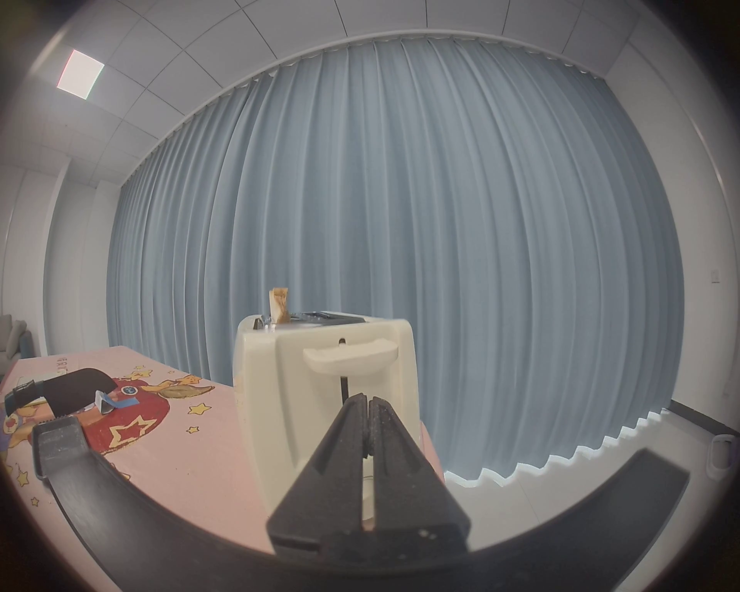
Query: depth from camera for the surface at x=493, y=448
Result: Roughly 70.9 cm.
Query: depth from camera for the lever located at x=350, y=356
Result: Roughly 9.8 cm.
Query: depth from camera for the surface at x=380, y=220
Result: Roughly 78.2 cm.
